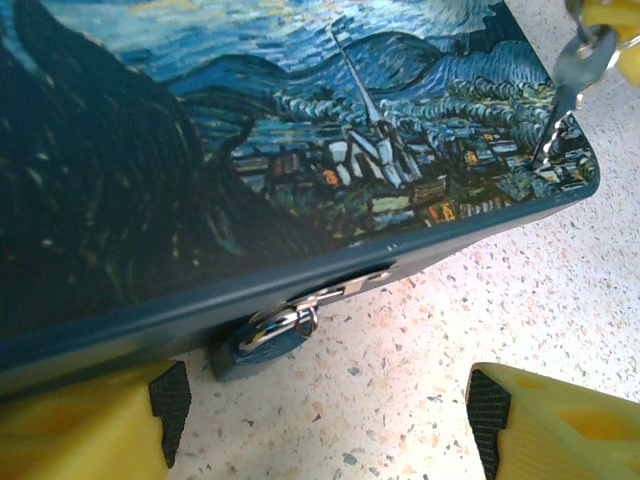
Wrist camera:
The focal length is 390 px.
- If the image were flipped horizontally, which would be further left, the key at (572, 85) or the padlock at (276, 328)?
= the key
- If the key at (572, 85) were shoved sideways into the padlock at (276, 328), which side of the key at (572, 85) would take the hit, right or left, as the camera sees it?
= left
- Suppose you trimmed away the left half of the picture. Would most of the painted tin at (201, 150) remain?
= no
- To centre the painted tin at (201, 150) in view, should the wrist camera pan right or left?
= left
